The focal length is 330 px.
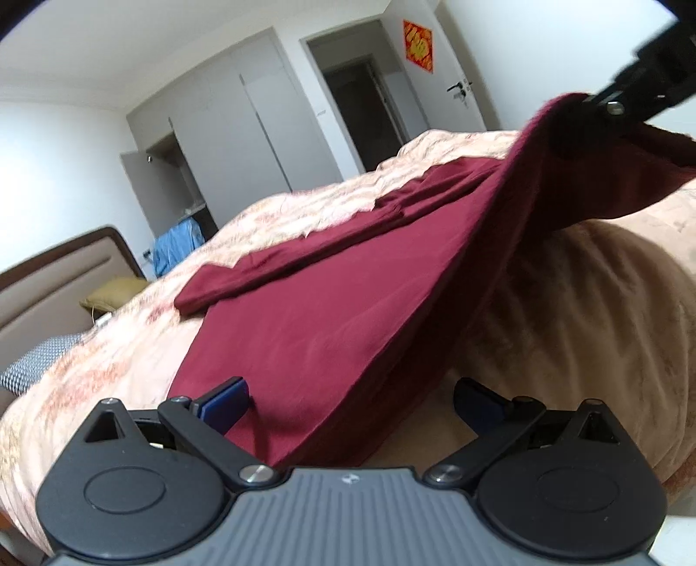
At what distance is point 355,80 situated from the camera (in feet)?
12.522

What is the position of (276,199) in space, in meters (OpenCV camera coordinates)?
(-0.447, -0.588, 1.738)

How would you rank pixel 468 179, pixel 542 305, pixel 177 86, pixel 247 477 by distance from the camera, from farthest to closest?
pixel 177 86 → pixel 468 179 → pixel 542 305 → pixel 247 477

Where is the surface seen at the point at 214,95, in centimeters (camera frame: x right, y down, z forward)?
(-139.6, -205.9, 250.0)

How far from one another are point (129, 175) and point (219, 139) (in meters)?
0.969

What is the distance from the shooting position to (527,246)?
0.216m

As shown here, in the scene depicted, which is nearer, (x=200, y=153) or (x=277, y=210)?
(x=277, y=210)

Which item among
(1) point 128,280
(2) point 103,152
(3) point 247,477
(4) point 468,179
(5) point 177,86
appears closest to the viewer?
(3) point 247,477

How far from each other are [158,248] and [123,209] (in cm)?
50.3

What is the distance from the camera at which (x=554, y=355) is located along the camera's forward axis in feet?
0.500

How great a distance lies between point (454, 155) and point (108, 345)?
99.2cm

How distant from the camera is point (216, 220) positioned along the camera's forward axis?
2.967 metres

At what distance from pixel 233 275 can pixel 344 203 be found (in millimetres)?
461

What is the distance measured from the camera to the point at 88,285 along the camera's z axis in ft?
4.763

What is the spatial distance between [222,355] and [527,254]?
10.04 inches

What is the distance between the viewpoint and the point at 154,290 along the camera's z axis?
94.0cm

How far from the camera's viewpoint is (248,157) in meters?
2.766

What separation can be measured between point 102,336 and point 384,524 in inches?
34.22

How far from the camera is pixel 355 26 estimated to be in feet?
7.856

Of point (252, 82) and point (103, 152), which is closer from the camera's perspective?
point (103, 152)

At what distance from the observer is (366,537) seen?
1.93 inches

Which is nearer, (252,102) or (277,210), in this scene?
(277,210)

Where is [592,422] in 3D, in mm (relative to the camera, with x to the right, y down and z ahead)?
(75, 38, 77)
